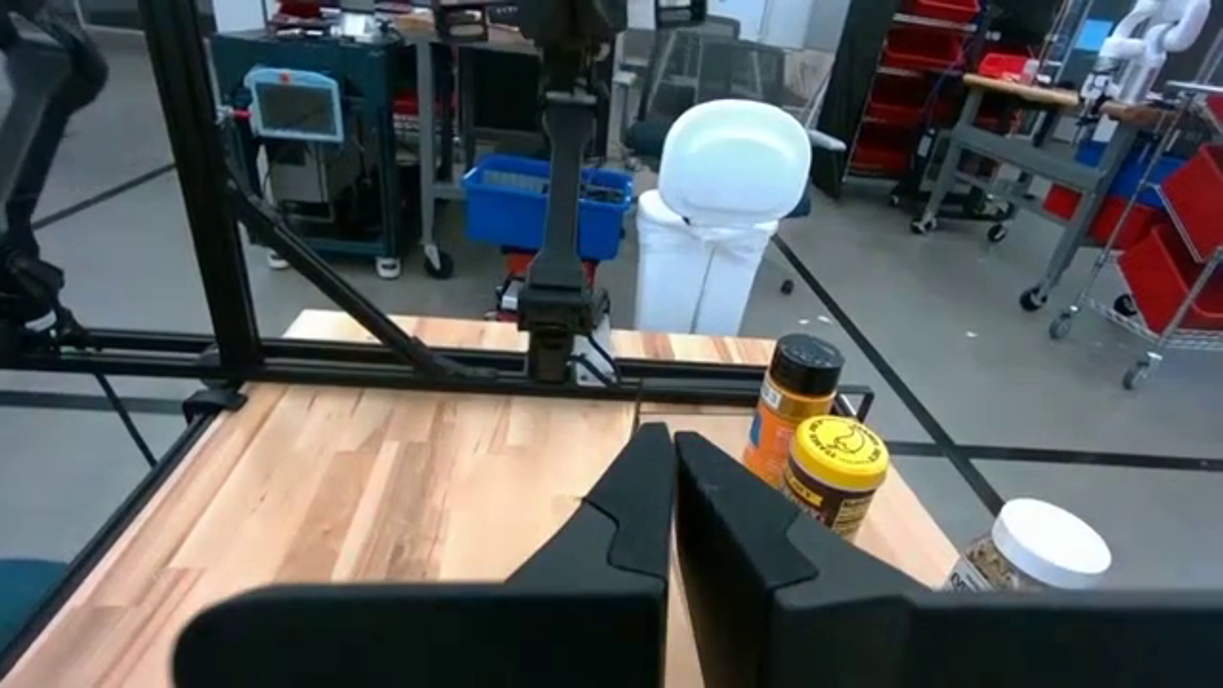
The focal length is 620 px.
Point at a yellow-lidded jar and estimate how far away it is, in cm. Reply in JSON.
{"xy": [837, 451], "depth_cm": 31.7}
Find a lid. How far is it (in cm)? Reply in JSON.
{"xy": [1046, 541], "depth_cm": 27.8}
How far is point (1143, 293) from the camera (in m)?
2.612
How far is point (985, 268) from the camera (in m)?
3.590
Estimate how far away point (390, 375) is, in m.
0.751
